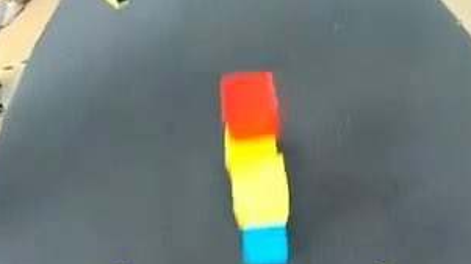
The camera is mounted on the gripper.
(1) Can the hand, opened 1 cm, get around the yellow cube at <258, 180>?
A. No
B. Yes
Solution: A
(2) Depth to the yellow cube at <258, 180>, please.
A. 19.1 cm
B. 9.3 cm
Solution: A
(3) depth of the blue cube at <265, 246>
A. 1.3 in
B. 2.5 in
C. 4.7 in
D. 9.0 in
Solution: D
